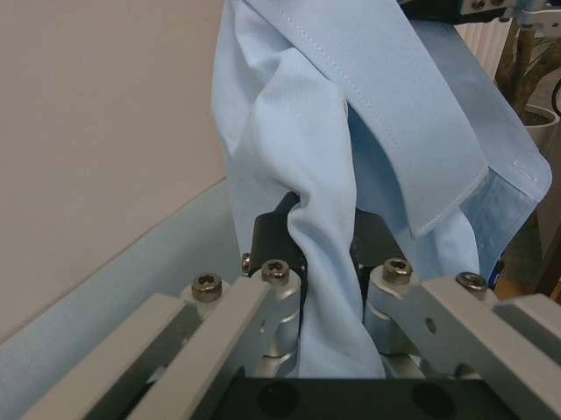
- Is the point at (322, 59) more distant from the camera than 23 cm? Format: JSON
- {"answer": false}
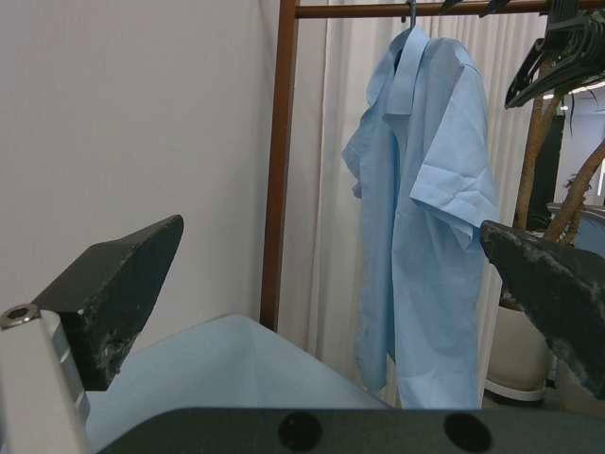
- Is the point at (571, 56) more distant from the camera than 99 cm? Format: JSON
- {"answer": false}
